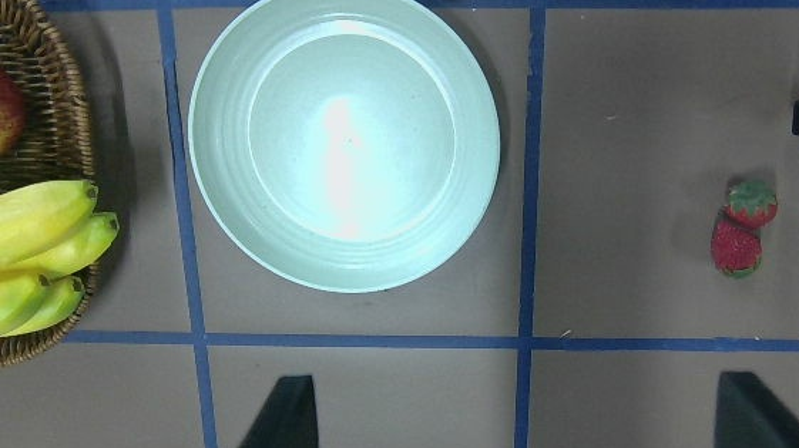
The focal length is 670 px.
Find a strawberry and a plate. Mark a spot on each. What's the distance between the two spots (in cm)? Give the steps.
Strawberry: at (751, 205), depth ≈ 42.7 cm
Plate: at (343, 131), depth ≈ 43.8 cm
Difference across the image ≈ 26.8 cm
Depth difference = 43.8 - 42.7 = 1.1 cm
Total distance = √(difference across the image² + depth difference²) = √(26.8² + 1.1²) = 26.8 cm
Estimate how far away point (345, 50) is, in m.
0.42
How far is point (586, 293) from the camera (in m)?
0.47
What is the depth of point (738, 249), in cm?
43.5
